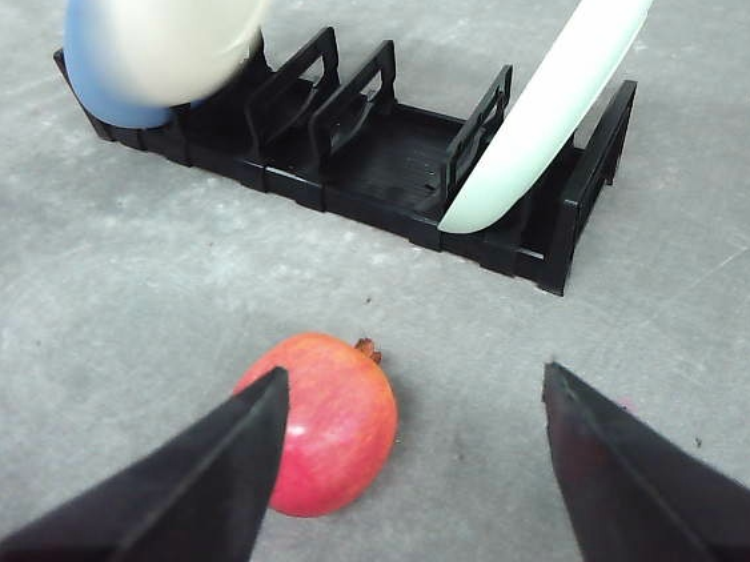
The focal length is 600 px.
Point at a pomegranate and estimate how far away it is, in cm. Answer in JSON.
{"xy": [331, 422], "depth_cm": 25.2}
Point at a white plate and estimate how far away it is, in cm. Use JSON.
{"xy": [184, 3], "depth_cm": 38.2}
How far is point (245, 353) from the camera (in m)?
0.353
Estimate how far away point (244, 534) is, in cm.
9.9
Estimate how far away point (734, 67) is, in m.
0.494
